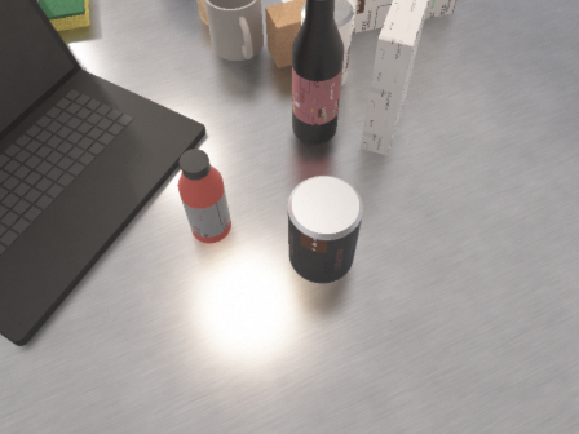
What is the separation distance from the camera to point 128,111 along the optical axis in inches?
28.09

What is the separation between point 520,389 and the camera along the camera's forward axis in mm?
537

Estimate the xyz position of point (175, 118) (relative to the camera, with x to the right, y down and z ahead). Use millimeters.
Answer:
(-155, -134, 706)

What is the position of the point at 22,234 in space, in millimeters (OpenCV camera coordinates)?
(-313, 20, 616)

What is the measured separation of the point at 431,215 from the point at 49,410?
1.515ft

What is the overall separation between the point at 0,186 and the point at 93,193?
12.0 centimetres

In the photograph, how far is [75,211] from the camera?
0.632 m

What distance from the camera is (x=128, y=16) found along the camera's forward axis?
2.744 ft

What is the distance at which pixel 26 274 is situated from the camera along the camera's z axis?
590 mm

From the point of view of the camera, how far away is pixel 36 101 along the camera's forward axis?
28.17 inches

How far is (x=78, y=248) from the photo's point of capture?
1.989 feet

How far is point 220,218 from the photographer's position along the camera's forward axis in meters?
0.588

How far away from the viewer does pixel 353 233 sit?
0.515 meters

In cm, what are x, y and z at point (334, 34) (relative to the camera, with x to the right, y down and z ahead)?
(4.8, -19.8, 56.2)
